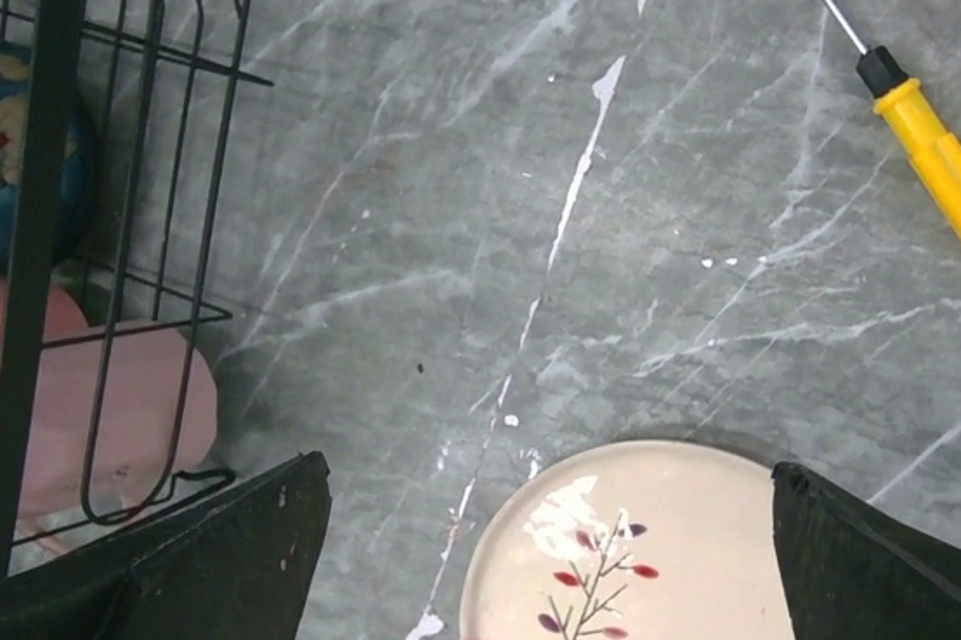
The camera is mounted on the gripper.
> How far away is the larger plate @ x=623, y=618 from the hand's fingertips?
The separation between the fingertips and the larger plate @ x=623, y=618 measures 23.8 cm.
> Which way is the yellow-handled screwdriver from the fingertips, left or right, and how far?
The side offset from the fingertips to the yellow-handled screwdriver works out to 14.8 cm to the right.
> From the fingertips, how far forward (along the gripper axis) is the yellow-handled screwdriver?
Looking down the gripper's axis, the fingertips are behind the yellow-handled screwdriver by 16.6 cm.
